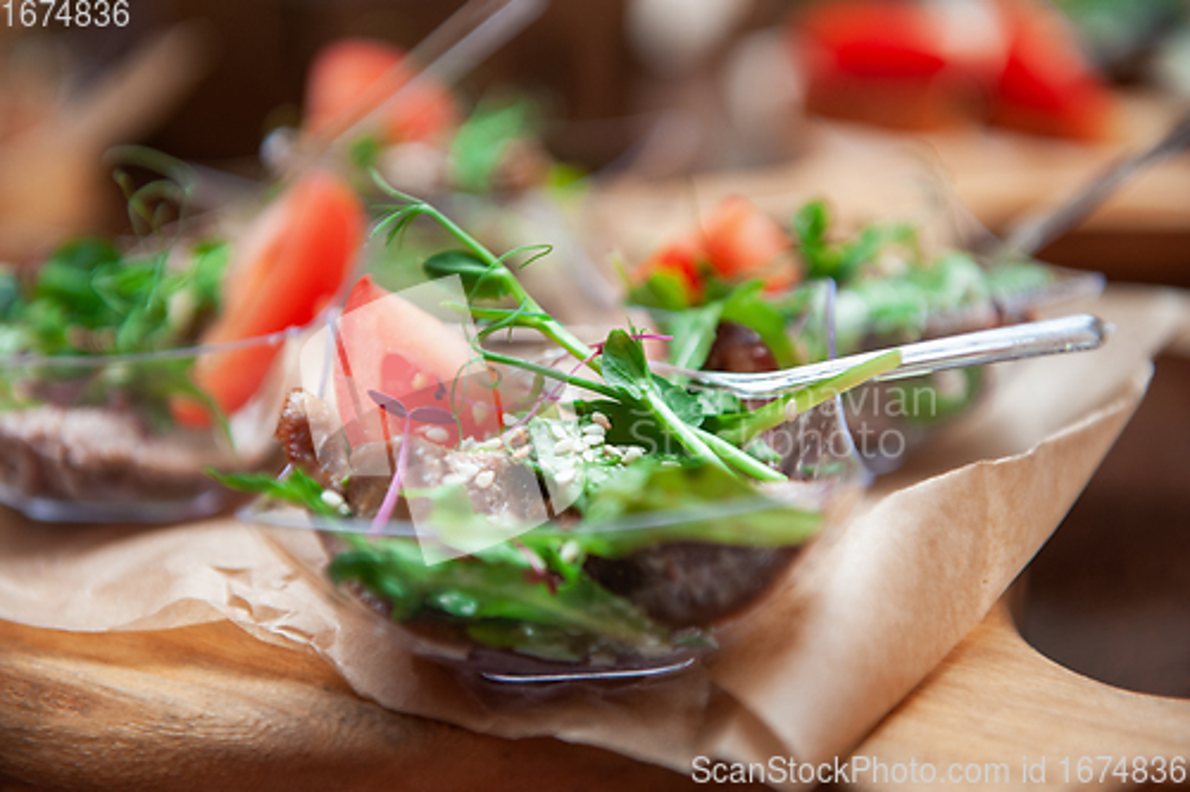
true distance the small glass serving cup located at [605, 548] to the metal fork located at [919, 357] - 5.6 cm.
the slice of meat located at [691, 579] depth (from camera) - 16.8 cm.
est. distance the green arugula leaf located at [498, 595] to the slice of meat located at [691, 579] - 2.5 cm.
